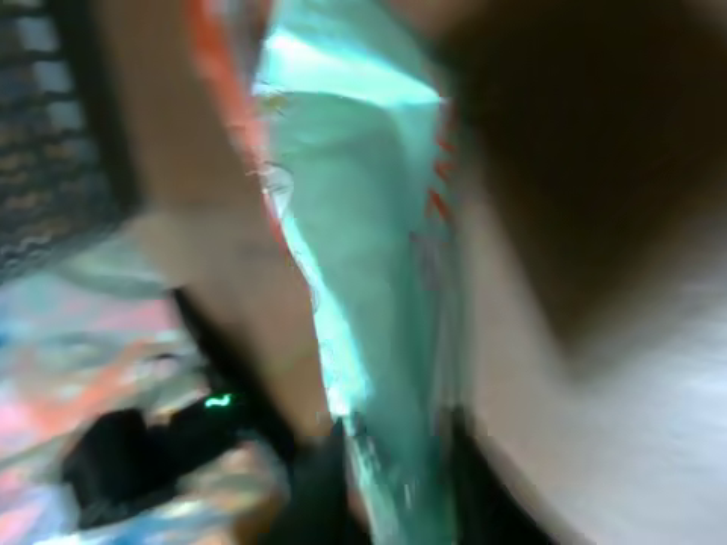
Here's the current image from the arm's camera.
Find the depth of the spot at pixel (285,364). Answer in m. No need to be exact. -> 0.40m
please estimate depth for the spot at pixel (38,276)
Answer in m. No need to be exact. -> 0.91m
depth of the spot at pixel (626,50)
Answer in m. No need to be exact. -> 0.10m
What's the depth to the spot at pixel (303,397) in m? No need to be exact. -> 0.39m
